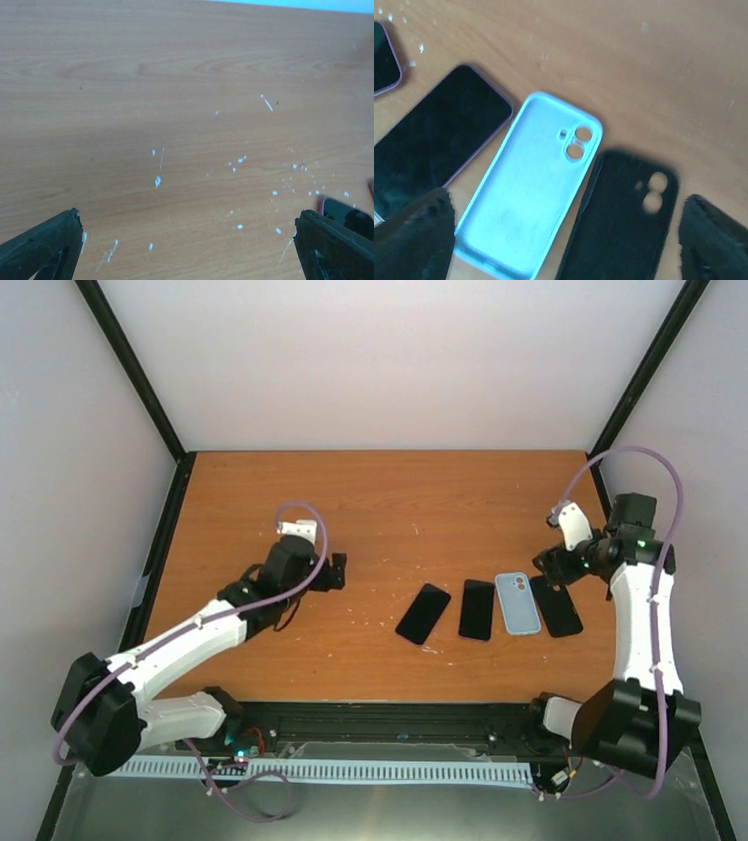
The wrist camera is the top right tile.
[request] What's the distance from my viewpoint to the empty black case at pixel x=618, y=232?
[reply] The empty black case at pixel x=618, y=232 sits about 27.2 cm away.
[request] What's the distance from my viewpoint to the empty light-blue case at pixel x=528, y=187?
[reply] The empty light-blue case at pixel x=528, y=187 sits about 27.8 cm away.
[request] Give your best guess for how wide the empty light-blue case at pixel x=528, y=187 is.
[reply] Approximately 7.8 cm.
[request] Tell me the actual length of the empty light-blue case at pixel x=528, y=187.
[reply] Approximately 15.8 cm.
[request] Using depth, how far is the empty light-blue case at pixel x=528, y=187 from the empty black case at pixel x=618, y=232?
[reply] That's roughly 8.6 cm.
